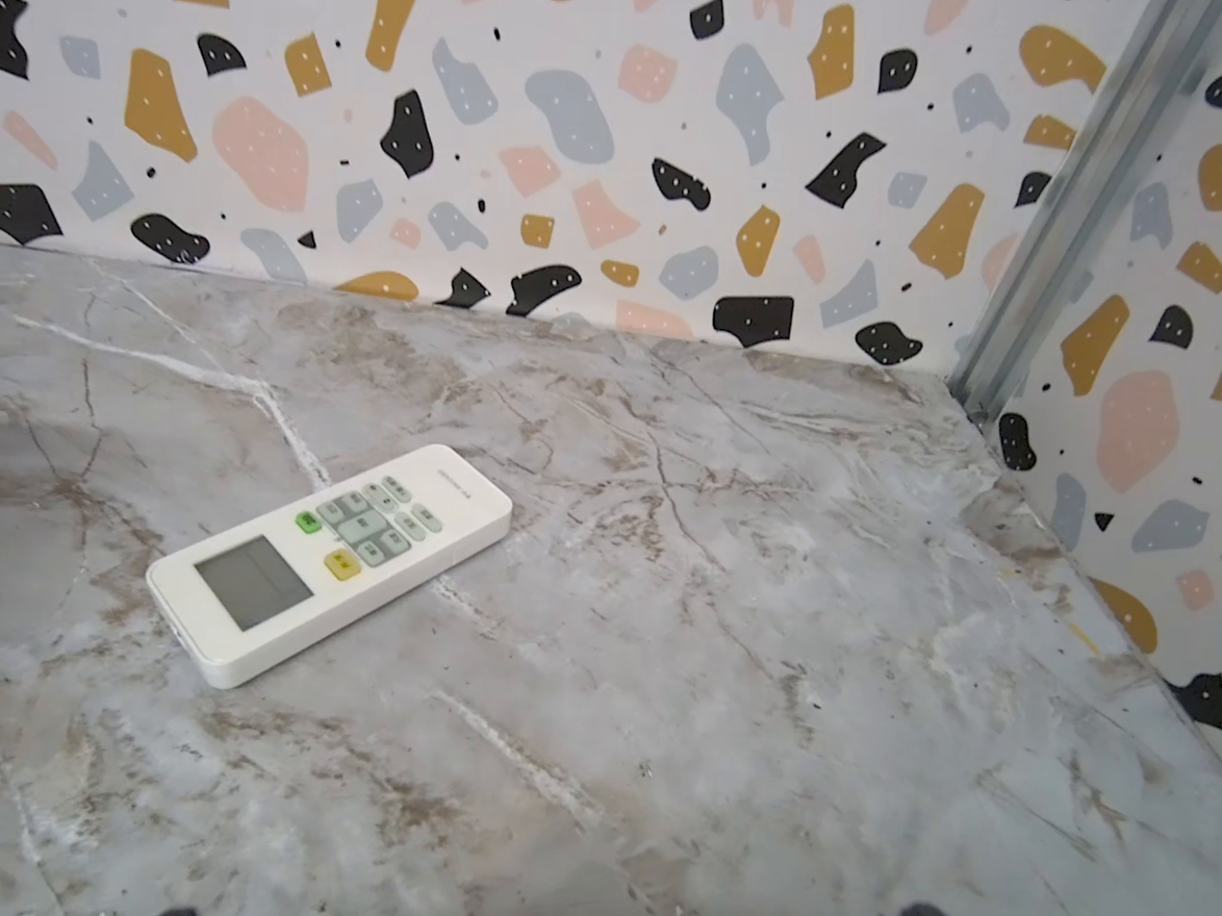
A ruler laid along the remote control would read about 5 in.
